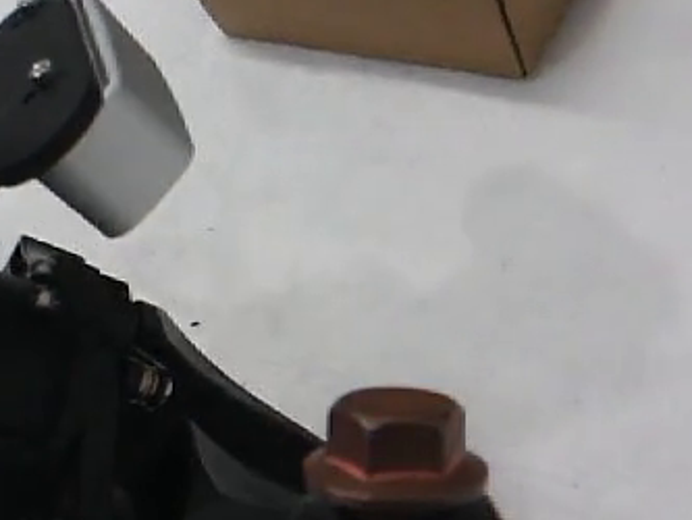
Question: Distance from camera to point (25,456): does it exceed 9 cm?
[1] Yes
[2] No
Answer: [1]

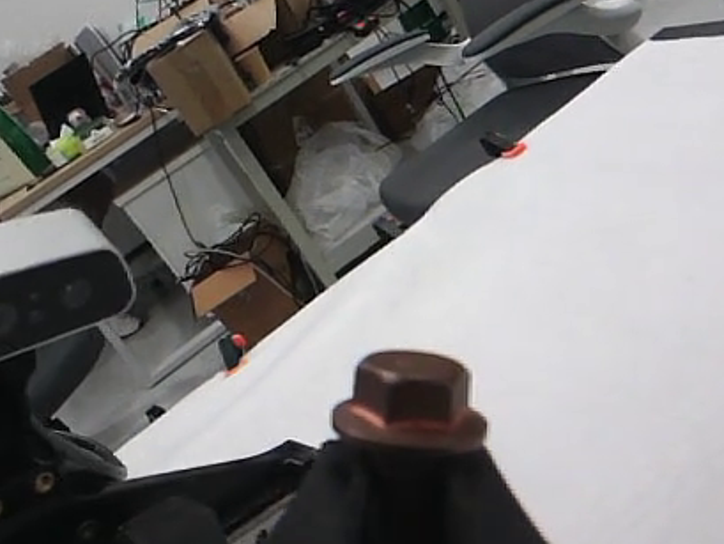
Question: Distance from camera to the copper bolt @ (404,404): does it exceed 22 cm?
[1] Yes
[2] No
Answer: [2]

